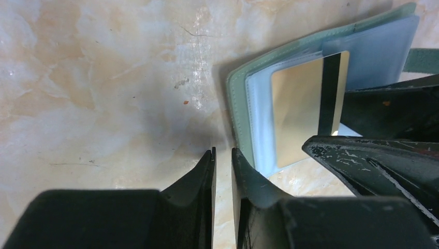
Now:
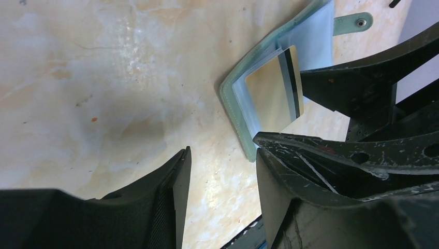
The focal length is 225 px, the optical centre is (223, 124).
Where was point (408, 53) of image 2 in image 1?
moved
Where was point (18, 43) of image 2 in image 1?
[142, 26]
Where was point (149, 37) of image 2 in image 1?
[248, 29]
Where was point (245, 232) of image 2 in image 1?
hidden
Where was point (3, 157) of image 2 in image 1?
[114, 124]
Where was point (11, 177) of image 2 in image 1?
[115, 142]
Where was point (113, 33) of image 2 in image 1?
[217, 22]
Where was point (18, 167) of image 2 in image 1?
[122, 135]
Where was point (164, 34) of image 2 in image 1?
[263, 27]
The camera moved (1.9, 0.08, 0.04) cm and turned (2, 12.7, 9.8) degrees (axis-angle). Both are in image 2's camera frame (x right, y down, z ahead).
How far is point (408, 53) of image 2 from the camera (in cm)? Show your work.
Same point in image 1: it moved, so can't triangulate
Estimated depth ≈ 15.7 cm
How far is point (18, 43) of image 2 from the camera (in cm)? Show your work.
Same point in image 1: (142, 26)
Lens distortion: small
With the camera's turn undone = (142, 26) rotated by (-2, -12.7, -9.8) degrees = (64, 45)
Shift in x = 64 - 18 = 46 px
Pixels from centre = 64 - 223 = -159 px
Depth = (focal length · move right - pixels from centre · move ahead) / shift = (225 · 1.9 - (-159) · 0.04) / 46 = (427.5 - (-6.36)) / 46 = 433.86 / 46 = 9.4 cm
